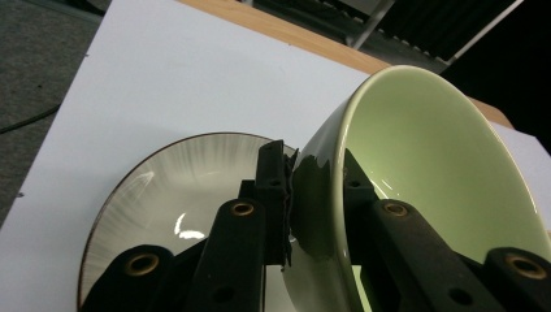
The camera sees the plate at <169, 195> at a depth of 18.3 cm.
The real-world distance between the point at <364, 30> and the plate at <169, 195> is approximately 183.1 cm.
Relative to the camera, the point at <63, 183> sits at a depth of 17.1 cm.
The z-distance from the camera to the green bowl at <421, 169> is 18.1 cm.
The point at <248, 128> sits 26.2 cm from the camera.
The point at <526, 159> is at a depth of 52.0 cm.
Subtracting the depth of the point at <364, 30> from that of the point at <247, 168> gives -149.7 cm.
